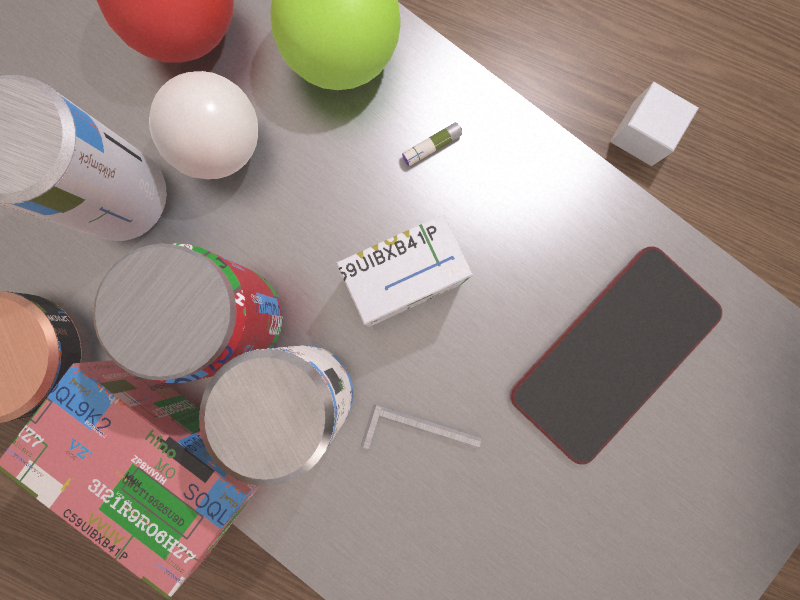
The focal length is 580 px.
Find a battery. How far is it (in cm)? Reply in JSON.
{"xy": [432, 143], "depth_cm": 39.9}
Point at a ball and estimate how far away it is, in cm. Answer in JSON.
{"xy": [203, 125], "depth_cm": 34.5}
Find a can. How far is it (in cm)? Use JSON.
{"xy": [73, 166], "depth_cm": 29.2}
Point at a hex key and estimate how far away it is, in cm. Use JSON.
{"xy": [413, 424], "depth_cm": 39.0}
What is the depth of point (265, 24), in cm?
41.5
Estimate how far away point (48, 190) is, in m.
0.288
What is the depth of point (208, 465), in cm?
32.4
